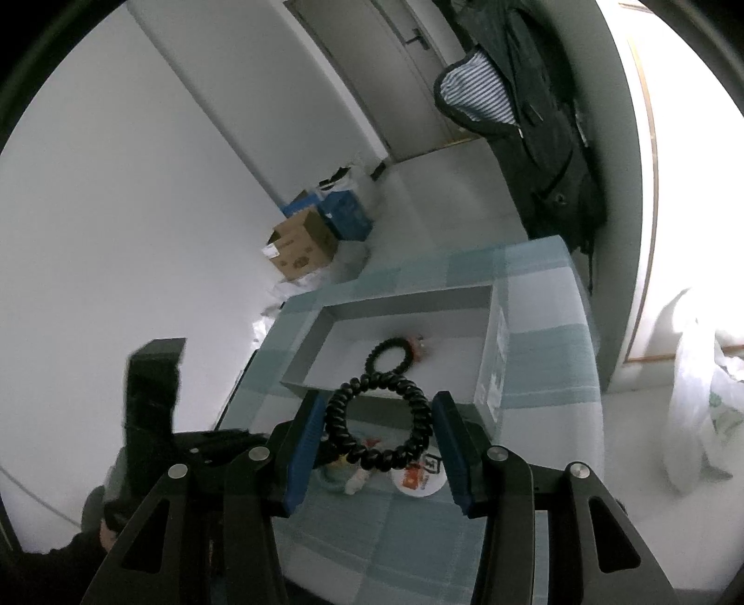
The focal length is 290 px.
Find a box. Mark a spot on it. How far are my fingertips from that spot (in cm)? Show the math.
Where the fingertips would meet: pixel (382, 402), depth ≈ 12.9 cm
Box: pixel (301, 244), depth ≈ 115.5 cm
Ahead = object depth - fingertip depth = 115.5 - 12.9 = 102.6 cm
Right of the fingertips ≈ -33.5 cm
Down from the fingertips ≈ -36.9 cm
Total distance = √(ahead² + right² + down²) = √(102.6² + (-33.5)² + (-36.9)²) = 114.1 cm
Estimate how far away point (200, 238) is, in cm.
98.7
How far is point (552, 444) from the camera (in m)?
0.156
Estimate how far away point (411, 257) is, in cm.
118.6
